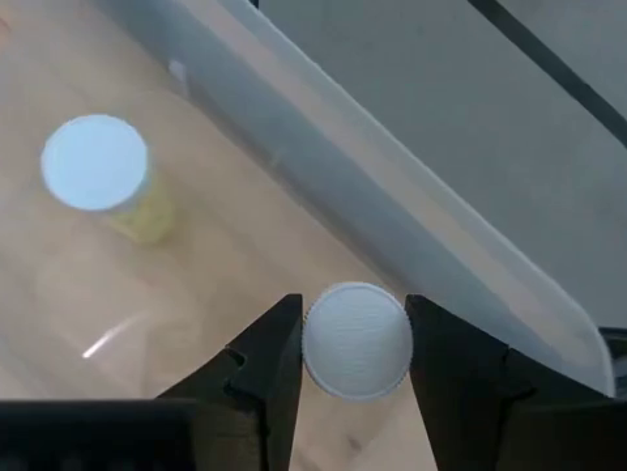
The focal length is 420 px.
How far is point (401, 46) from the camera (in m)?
1.189
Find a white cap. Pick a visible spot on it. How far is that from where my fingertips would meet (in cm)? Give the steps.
Where the fingertips would meet: at (360, 309), depth ~ 10.9 cm
White cap: at (357, 344), depth ~ 9.7 cm
Forward = object depth - fingertip depth = 9.7 - 10.9 = -1.2 cm
Right of the fingertips ~ -0.2 cm
Down from the fingertips ~ 0.6 cm
Straight-line distance = sqrt(forward**2 + right**2 + down**2) = sqrt((-1.2)**2 + (-0.2)**2 + 0.6**2) = 1.4 cm
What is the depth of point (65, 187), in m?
0.110
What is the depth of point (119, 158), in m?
0.114
